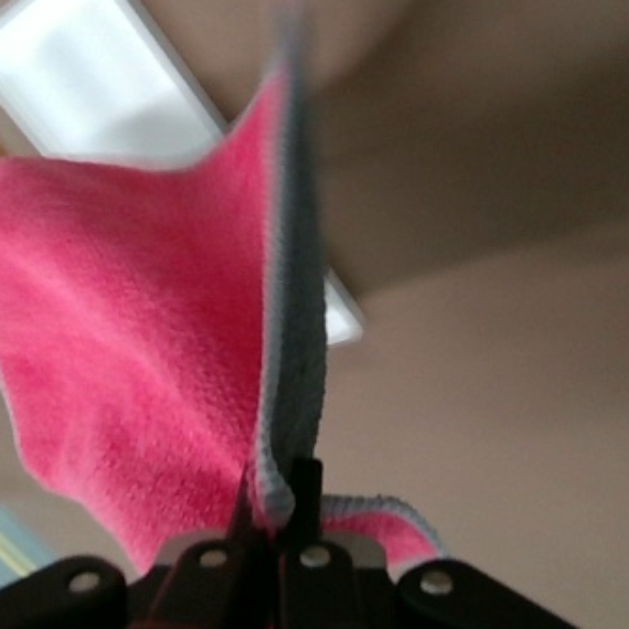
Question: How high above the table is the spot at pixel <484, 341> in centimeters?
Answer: It's 0.0 cm up.

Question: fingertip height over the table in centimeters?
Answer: The drop is 20.0 cm.

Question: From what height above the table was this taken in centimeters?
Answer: The camera is at 29.0 cm.

